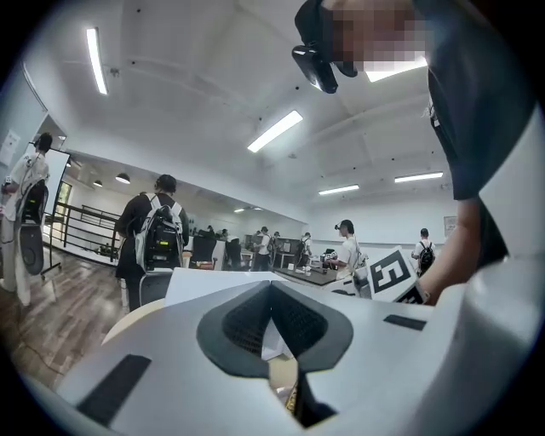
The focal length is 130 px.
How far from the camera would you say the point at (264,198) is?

14.1 feet.

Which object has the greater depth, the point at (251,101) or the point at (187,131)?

The point at (187,131).

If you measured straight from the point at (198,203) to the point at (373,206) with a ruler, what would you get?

25.6 feet.

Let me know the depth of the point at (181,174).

8.6 feet.

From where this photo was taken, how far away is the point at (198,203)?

20.1 feet.

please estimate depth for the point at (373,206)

13.1 feet.

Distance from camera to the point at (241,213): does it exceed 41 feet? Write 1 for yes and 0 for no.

0

